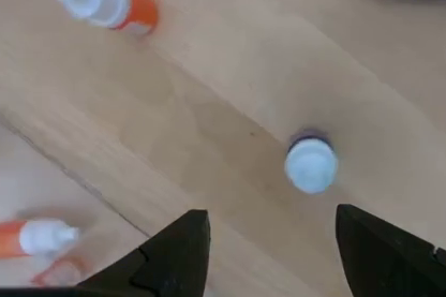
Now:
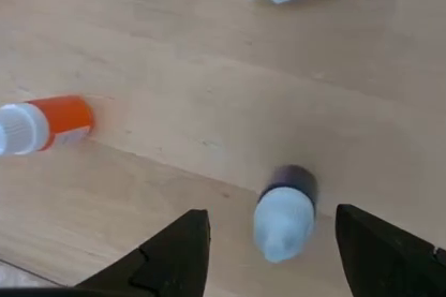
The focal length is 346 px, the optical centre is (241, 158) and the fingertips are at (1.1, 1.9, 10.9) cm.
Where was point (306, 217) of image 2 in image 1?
[332, 167]
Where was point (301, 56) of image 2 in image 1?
[364, 41]
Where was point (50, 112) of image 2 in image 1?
out of view
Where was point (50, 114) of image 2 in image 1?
[134, 0]
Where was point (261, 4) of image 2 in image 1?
out of view
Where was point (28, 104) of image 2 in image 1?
out of view
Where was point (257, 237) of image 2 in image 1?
[287, 176]
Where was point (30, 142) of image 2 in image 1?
[112, 17]
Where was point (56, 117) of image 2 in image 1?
[135, 6]
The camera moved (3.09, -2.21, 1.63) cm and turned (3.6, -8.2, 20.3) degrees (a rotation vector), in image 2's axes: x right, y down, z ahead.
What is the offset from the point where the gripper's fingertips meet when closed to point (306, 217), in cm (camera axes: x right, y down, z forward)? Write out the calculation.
Same point in image 1: (332, 167)
Lens distortion: small
With the camera's turn undone = (332, 167) rotated by (-3.6, 8.2, -20.3) degrees = (388, 147)
Parallax in x = 388 - 306 = 82 px
Pixels from centre = 388 - 241 = 147 px
Depth = (focal length × move right - pixels from centre × move ahead) / parallax = (346 × 3.09 - 147 × 1.63) / 82 = (1069.14 - 239.61) / 82 = 829.53 / 82 = 10.1 cm
Right of the camera = (x - centre x) × depth / focal length = (306 - 241) × 10.1 / 346 = 1.9 cm
Down from the camera = (y - centre y) × depth / focal length = (217 - 158) × 10.1 / 346 = 1.7 cm
Offset = (right, down, depth) - fingertips = (1.9, 1.7, 10.1) - (1.1, 1.9, 10.9) = (0.8, -0.2, -0.8) cm
Is that point where the fingertips would close? yes
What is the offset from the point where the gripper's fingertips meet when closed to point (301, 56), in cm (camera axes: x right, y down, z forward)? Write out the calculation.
Same point in image 1: (364, 41)
Lens distortion: small
With the camera's turn undone = (364, 41) rotated by (-3.6, 8.2, -20.3) degrees = (371, 14)
Parallax in x = 371 - 301 = 70 px
Pixels from centre = 371 - 241 = 130 px
Depth = (focal length × move right - pixels from centre × move ahead) / parallax = (346 × 3.09 - 130 × 1.63) / 70 = (1069.14 - 211.9) / 70 = 857.24 / 70 = 12.2 cm
Right of the camera = (x - centre x) × depth / focal length = (301 - 241) × 12.2 / 346 = 2.1 cm
Down from the camera = (y - centre y) × depth / focal length = (56 - 158) × 12.2 / 346 = -3.6 cm
Offset = (right, down, depth) - fingertips = (2.1, -3.6, 12.2) - (1.1, 1.9, 10.9) = (1.0, -5.5, 1.3) cm
Is that point where the fingertips would close? no
